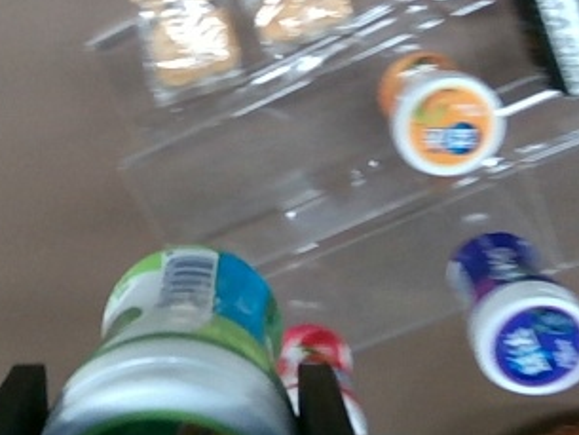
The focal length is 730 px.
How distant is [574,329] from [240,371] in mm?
270

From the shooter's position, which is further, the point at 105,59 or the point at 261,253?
the point at 261,253

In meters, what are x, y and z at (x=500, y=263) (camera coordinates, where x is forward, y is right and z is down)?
(0.410, 0.112, 0.023)

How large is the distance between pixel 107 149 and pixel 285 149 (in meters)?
0.143

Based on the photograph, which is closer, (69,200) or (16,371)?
(16,371)

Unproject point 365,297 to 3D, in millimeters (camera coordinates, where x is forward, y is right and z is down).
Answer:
(616, 60, 64)

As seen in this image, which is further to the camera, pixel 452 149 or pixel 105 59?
pixel 105 59

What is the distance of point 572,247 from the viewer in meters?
0.601

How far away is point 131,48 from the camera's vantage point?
0.545 metres

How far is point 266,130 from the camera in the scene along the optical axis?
0.567 metres

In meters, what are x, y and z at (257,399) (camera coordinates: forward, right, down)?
(0.141, -0.006, 0.034)

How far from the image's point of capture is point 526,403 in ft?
2.168

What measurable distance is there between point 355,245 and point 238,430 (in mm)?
471

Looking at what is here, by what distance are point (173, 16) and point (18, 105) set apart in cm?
16.1

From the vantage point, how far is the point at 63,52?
546 millimetres

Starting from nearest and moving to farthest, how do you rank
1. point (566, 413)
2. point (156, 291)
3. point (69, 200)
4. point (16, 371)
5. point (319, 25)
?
1. point (16, 371)
2. point (156, 291)
3. point (319, 25)
4. point (69, 200)
5. point (566, 413)

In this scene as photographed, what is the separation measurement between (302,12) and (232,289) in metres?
0.341

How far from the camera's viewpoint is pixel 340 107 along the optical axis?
56.0cm

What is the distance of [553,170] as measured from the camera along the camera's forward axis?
1.889 ft

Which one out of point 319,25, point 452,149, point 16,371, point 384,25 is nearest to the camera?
point 16,371

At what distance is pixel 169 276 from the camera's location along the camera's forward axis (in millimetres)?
189

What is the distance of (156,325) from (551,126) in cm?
47.4

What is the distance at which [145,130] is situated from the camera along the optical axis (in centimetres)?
56.9
